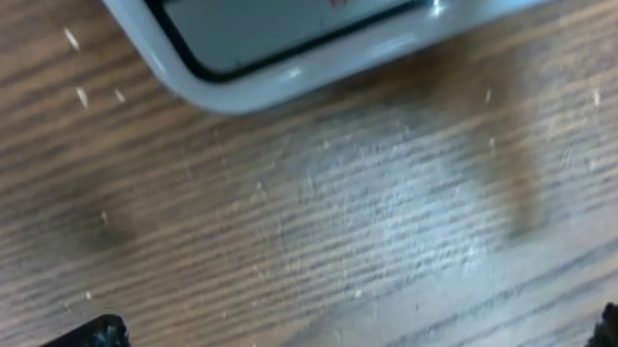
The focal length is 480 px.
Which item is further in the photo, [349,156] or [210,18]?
[349,156]

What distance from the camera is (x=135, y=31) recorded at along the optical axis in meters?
0.07

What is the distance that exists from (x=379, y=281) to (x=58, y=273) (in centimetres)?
7.4

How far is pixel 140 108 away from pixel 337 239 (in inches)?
1.93

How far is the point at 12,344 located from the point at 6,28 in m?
0.08

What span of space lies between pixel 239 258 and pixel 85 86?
48 millimetres

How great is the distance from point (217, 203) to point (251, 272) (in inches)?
0.79

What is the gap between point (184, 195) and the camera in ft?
0.35

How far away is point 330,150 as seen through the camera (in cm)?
9.8

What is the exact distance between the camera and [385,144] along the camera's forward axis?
0.318ft

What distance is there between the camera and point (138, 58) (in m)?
0.09

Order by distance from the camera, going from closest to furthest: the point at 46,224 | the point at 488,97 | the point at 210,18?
the point at 210,18 < the point at 488,97 < the point at 46,224

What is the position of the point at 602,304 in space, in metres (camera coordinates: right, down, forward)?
(0.076, 0.034, 0.117)

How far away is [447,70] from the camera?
0.09 m

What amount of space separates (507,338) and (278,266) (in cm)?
6.5

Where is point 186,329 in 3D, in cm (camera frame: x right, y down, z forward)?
(-3.0, 3.9, 12.6)

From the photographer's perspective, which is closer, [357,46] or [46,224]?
[357,46]

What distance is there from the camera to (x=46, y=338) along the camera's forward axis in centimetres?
12.9

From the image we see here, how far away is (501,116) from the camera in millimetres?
92

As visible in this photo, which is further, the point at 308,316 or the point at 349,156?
the point at 308,316

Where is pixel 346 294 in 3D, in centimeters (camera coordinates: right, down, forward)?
(1.0, 3.0, 11.8)

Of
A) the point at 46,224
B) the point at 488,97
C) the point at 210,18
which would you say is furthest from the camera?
the point at 46,224

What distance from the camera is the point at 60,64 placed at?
0.09 metres
